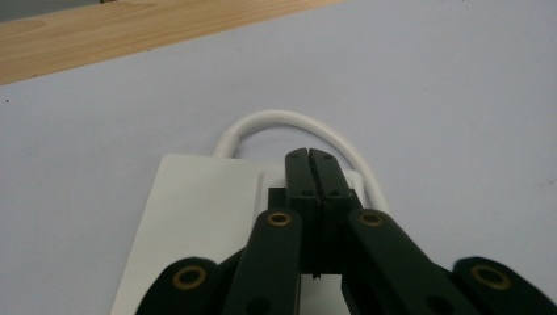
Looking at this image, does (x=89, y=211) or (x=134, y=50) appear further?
(x=134, y=50)

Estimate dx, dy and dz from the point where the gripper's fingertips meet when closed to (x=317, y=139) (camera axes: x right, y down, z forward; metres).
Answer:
(0.011, -0.017, 0.042)

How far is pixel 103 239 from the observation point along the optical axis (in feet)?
0.416

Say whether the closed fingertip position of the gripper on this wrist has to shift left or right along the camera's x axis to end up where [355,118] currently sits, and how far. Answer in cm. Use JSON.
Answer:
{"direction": "right", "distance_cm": 3.5}

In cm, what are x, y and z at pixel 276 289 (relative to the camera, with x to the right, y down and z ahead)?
(0.0, 2.3, 5.0)

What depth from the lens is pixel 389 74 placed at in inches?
7.18

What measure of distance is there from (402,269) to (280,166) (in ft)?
0.211

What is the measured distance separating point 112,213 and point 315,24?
0.175 metres

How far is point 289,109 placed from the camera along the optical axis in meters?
0.166

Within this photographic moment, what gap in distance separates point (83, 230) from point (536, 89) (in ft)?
0.882

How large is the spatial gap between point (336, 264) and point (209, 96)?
4.90 inches

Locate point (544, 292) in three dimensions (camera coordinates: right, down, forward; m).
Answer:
(0.115, 0.058, 0.123)

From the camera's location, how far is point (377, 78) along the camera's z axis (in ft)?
0.592

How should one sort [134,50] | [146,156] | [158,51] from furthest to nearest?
[134,50] → [158,51] → [146,156]

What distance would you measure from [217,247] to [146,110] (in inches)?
3.89

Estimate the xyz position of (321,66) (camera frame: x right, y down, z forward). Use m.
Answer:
(0.027, -0.059, 0.183)

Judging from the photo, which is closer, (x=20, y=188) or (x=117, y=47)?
(x=20, y=188)

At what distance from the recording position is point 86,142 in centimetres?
15.0

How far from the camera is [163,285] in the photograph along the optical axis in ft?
0.180

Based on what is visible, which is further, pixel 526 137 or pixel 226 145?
pixel 526 137

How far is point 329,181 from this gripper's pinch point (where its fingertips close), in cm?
2.8

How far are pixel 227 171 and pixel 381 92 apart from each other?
11.2cm

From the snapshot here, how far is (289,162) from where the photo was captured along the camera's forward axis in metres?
0.099

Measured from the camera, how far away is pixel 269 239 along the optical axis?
2.51 inches

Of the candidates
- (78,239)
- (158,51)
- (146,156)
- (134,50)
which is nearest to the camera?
(78,239)

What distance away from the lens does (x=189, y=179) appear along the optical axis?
0.378ft

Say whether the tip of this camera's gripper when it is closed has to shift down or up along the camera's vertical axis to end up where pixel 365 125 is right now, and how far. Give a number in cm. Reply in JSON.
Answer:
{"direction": "up", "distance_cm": 2.6}
